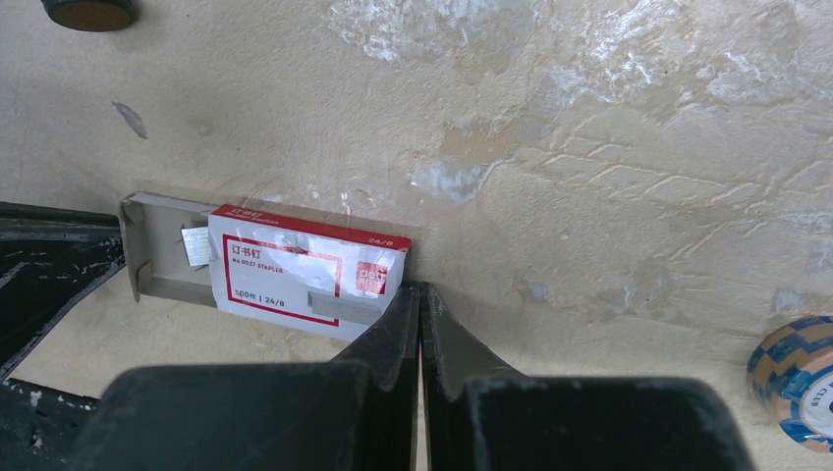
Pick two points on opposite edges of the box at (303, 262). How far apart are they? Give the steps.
True size ≈ 4.0 cm
Edge pixels: (291, 327), (311, 220)
Size in the image = √((311 - 291)² + (327 - 220)²) = 109 px
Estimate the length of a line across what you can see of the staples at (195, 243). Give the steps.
True size ≈ 1.5 cm
Edge pixels: (193, 227), (199, 268)
Size in the image = √((199 - 193)² + (268 - 227)²) = 41 px
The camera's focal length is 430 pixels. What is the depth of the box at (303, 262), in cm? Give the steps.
Distance from the camera = focal length × true size / size in the image = 430 × 4.0 / 109 = 15.8 cm
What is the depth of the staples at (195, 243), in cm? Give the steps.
Distance from the camera = focal length × true size / size in the image = 430 × 1.5 / 41 = 15.7 cm
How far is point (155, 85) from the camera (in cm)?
13.8
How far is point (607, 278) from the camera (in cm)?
13.8
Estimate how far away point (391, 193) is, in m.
0.139
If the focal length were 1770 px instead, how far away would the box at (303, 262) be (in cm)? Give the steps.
Distance from the camera = focal length × true size / size in the image = 1770 × 4.0 / 109 = 65.0 cm
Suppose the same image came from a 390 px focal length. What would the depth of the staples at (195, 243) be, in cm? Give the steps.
Distance from the camera = focal length × true size / size in the image = 390 × 1.5 / 41 = 14.3 cm
